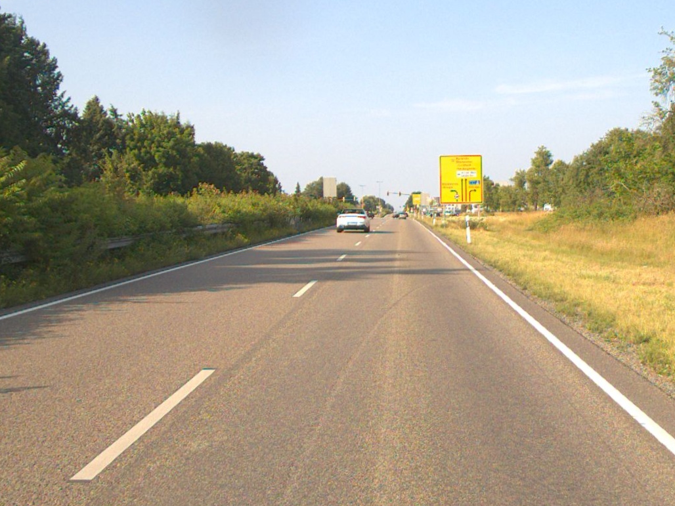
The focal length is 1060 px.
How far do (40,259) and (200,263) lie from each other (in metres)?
9.34

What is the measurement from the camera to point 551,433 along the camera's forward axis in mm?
7204

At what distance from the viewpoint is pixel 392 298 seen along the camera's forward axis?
17.6 metres

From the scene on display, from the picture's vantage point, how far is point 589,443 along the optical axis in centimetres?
687

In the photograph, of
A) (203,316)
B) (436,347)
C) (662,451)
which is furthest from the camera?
(203,316)

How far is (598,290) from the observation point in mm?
18043

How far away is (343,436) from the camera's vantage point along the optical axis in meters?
7.19

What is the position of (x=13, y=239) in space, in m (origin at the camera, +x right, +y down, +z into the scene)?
(-5.27, -0.22, 17.83)

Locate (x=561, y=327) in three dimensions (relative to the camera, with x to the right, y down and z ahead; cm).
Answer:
(287, 91, 1352)

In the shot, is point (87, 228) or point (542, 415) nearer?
point (542, 415)

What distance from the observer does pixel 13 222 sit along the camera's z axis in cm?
1771

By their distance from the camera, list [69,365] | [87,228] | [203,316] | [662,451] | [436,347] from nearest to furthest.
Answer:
[662,451], [69,365], [436,347], [203,316], [87,228]

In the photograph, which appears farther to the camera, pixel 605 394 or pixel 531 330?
pixel 531 330

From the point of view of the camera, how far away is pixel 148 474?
6.16m

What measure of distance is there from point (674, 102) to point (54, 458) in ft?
189

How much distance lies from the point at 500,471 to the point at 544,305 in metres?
11.0

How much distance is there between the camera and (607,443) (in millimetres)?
6827

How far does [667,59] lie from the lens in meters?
58.0

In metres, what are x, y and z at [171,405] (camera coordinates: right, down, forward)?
(-1.26, 1.11, 8.27)

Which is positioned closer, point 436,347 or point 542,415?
point 542,415

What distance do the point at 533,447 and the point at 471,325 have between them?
282 inches

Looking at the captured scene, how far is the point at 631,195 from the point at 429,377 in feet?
176

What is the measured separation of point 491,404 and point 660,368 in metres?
2.73
